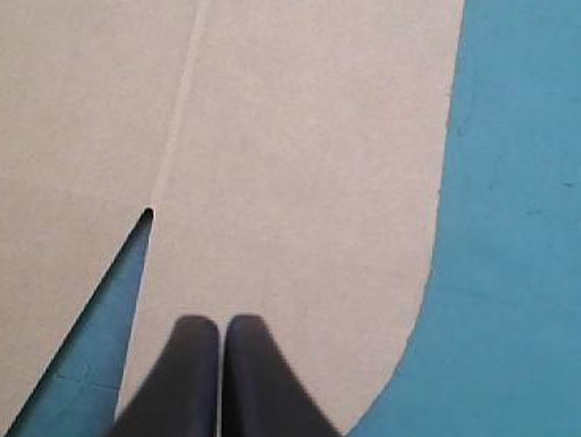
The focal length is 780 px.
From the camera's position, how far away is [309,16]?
11.92 inches

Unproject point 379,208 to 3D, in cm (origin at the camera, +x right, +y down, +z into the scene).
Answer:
(3.2, -0.4, 28.9)

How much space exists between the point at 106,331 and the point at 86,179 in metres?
0.06

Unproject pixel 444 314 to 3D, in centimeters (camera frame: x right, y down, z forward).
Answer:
(5.3, 3.3, 28.4)

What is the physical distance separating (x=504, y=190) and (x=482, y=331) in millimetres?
53

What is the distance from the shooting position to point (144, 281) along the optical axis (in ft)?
0.89

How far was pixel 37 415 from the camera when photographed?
25.7 cm

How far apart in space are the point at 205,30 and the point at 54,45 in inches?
2.27

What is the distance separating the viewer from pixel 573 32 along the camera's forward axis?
316 mm

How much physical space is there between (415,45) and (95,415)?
180mm

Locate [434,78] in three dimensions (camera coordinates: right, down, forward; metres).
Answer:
(0.055, -0.054, 0.304)

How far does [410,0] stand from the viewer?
1.016 feet

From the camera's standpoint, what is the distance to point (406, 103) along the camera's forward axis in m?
0.30

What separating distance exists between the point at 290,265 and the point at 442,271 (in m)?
0.05

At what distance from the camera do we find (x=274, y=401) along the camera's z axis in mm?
94

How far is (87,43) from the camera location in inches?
11.33

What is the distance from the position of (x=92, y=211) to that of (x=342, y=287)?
0.303 ft

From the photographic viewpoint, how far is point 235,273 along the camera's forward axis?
0.905 ft
